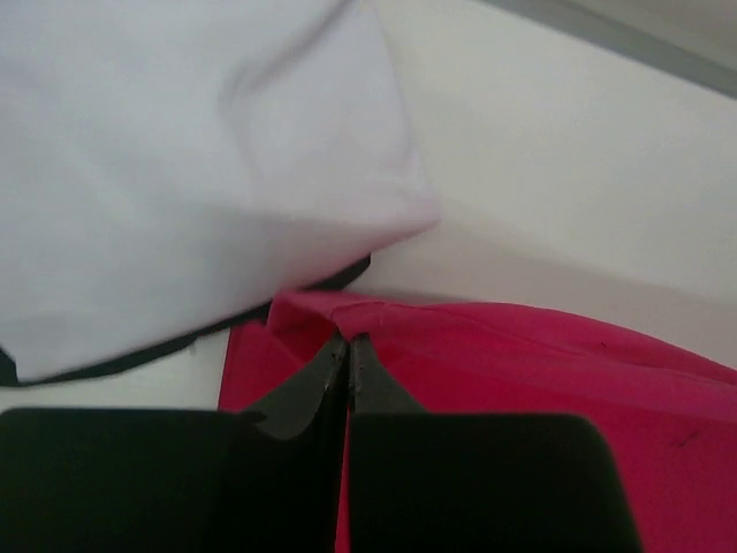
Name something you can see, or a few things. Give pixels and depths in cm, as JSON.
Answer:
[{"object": "folded white t-shirt", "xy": [174, 163], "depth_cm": 16.9}]

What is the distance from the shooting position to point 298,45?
0.184 metres

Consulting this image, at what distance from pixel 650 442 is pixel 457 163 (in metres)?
0.240

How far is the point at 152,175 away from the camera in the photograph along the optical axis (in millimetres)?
168

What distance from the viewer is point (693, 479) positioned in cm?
32.2

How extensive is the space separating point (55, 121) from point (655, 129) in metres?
0.429

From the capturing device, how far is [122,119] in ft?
0.527

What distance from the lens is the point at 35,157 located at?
0.156m

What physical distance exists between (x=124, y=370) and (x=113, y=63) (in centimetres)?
14.8

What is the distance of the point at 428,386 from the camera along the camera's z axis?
0.866ft

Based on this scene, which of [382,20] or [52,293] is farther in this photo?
[382,20]

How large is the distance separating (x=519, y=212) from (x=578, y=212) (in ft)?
0.179

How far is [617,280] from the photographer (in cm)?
36.6

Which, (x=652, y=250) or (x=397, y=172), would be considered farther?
(x=652, y=250)

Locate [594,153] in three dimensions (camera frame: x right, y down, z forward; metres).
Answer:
(0.184, -0.103, 0.364)

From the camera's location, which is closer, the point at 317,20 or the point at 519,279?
the point at 317,20

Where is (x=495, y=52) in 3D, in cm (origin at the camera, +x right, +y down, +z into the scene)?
(9.6, -17.3, 34.0)

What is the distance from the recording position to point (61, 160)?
159 mm
